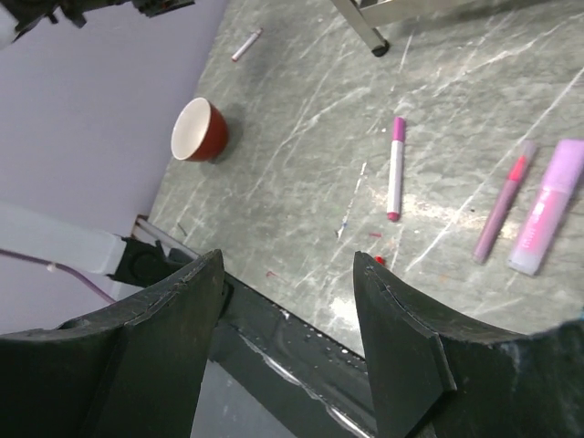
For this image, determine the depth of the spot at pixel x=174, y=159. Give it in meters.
Roughly 0.775 meters from the viewpoint.
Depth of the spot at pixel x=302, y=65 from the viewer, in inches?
Looks like 22.5 inches.
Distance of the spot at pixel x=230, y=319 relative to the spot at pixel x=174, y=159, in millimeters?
They're about 407 millimeters apart.
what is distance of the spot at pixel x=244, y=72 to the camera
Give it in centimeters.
That's 67.8 centimeters.
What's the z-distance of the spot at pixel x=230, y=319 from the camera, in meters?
Roughly 0.529 meters from the viewpoint.
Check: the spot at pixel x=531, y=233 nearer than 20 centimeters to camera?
No
